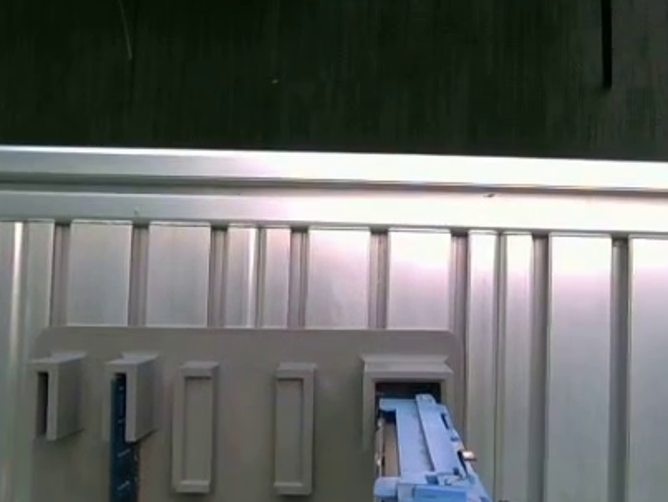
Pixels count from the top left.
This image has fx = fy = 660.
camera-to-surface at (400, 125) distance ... 107.3 centimetres
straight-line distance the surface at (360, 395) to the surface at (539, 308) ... 9.7 centimetres
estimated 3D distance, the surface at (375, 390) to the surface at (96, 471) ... 13.9 centimetres
